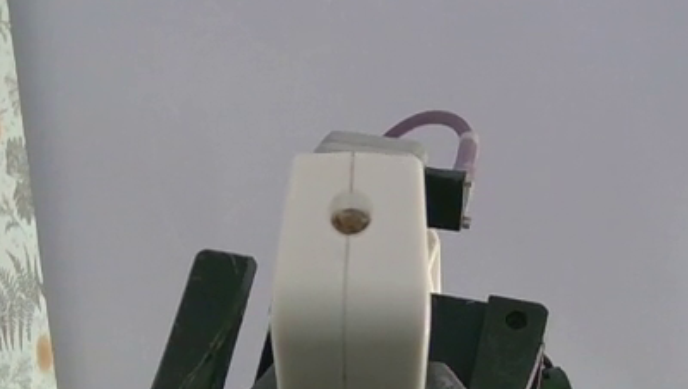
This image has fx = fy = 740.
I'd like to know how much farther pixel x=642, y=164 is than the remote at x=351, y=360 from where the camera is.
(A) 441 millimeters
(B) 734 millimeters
B
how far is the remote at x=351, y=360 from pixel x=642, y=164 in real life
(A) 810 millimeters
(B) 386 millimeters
A
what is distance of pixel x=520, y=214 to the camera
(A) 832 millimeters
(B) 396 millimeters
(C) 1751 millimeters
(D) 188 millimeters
A
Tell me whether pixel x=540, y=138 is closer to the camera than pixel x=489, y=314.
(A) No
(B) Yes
A
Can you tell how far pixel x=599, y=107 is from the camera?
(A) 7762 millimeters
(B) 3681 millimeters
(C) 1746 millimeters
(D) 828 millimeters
D
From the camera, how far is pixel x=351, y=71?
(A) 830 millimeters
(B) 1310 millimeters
A
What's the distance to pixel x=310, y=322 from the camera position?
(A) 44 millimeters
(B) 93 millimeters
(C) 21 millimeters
B
